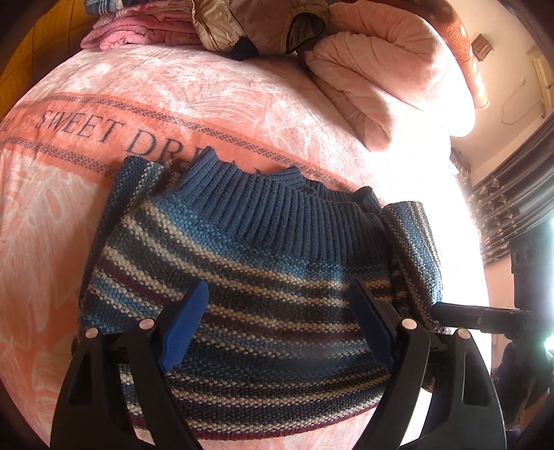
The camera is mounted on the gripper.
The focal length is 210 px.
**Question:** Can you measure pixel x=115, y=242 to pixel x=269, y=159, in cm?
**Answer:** Straight line: 21.0 centimeters.

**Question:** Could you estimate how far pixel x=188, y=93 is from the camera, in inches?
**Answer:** About 10.5 inches.

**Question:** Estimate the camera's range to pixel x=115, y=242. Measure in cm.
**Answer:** I'd say 11.6 centimeters.

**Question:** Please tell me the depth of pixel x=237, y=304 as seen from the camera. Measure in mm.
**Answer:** Approximately 154 millimeters.

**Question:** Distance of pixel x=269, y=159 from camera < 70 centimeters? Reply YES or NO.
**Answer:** YES.

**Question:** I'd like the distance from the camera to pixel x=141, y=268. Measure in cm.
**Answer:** Looks like 13.0 centimeters.

